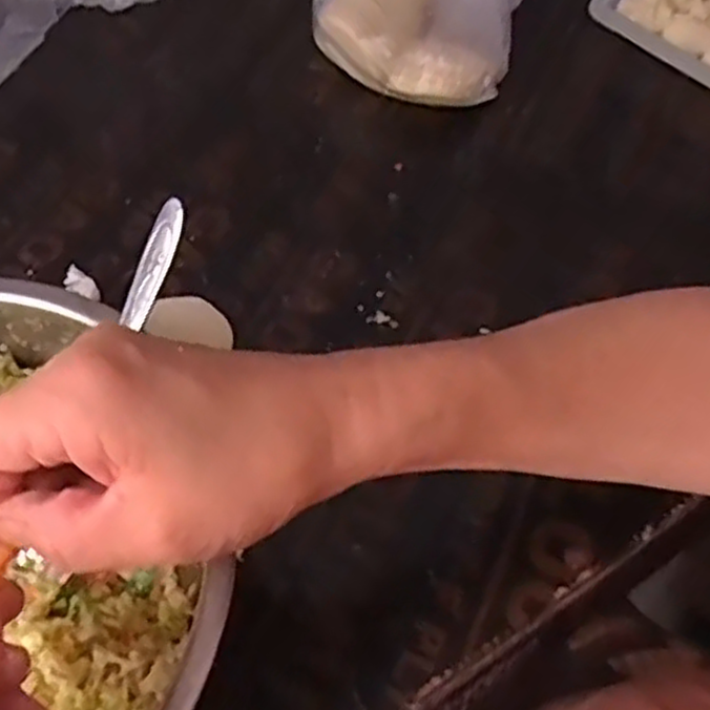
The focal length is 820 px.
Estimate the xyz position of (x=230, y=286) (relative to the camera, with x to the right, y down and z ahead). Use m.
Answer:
(-0.070, -0.038, 0.453)

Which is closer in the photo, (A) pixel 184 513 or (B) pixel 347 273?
(A) pixel 184 513

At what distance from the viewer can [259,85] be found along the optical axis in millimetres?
543

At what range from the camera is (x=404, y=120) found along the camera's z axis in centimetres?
52.2

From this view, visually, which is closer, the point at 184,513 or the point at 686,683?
the point at 184,513

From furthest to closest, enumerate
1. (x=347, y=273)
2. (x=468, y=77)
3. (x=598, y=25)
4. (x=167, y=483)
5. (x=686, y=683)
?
(x=598, y=25)
(x=468, y=77)
(x=347, y=273)
(x=686, y=683)
(x=167, y=483)

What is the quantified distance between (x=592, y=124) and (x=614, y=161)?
0.105 feet

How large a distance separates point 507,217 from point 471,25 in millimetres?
139

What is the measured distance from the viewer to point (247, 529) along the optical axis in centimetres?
22.9

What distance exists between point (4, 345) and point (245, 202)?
179 millimetres

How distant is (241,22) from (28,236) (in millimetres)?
229

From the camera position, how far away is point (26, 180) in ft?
1.67

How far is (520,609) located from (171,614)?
145mm

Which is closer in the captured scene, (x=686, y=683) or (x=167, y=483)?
(x=167, y=483)

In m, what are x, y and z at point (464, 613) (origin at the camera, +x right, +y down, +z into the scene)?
(0.046, 0.109, 0.347)

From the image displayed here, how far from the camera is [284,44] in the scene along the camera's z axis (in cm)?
56.4

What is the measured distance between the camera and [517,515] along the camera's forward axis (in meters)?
0.37

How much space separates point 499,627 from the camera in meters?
0.34

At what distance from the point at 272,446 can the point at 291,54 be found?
0.41m

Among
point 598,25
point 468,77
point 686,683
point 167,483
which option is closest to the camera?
point 167,483

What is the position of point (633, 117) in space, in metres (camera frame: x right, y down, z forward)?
(0.175, -0.150, 0.527)

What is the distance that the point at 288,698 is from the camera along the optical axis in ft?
1.07

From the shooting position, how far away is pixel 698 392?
0.28 metres
